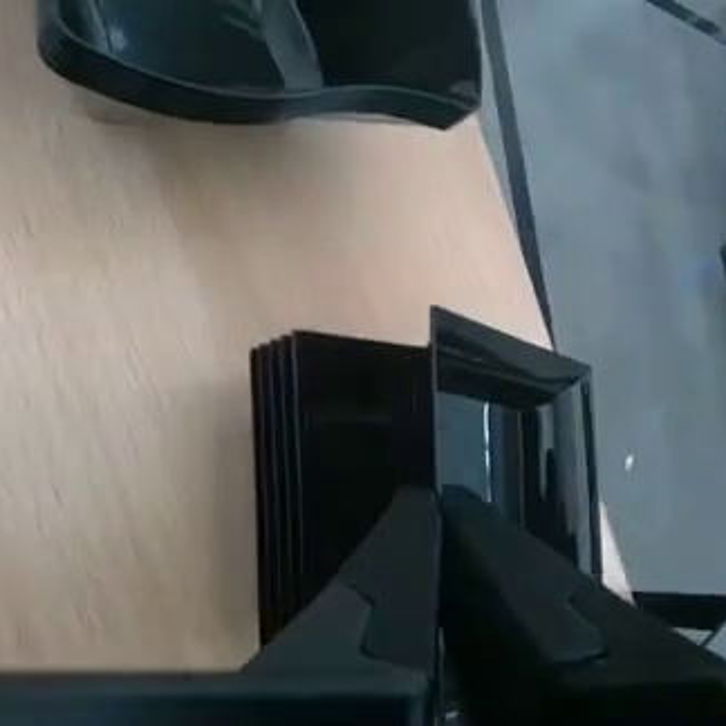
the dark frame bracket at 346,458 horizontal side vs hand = Left
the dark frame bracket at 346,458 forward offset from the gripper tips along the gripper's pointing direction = 2 centimeters
